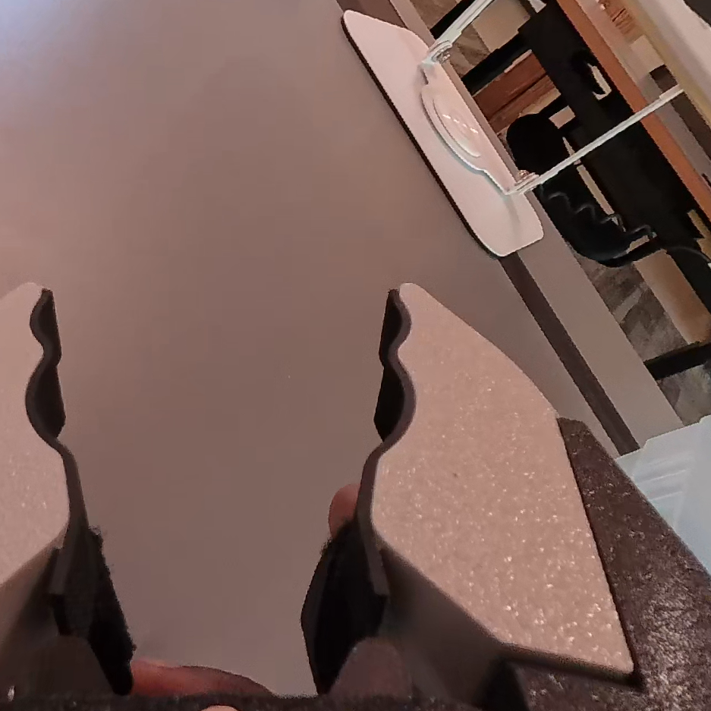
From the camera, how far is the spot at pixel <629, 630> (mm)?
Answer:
72 mm
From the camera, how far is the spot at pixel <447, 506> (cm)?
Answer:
8.1 cm
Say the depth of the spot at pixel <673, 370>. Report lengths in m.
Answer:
1.990 m
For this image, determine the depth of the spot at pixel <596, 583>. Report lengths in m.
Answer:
0.076 m
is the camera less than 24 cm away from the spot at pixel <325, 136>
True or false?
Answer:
False
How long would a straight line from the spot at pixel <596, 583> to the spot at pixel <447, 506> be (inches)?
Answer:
0.7 in
